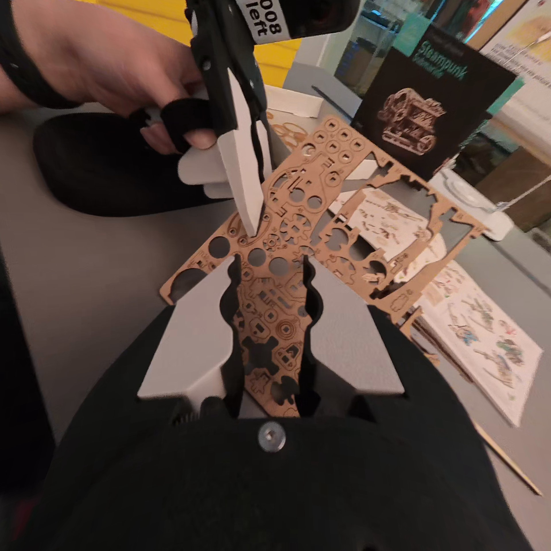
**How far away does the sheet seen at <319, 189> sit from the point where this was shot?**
about 161 millimeters

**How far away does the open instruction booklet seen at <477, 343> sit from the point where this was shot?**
about 249 millimeters

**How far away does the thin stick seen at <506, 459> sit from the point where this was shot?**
about 182 millimeters

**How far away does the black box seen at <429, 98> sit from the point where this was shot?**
about 360 millimeters

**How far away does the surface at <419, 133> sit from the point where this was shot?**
about 386 millimeters

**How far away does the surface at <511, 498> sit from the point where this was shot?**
about 170 millimeters

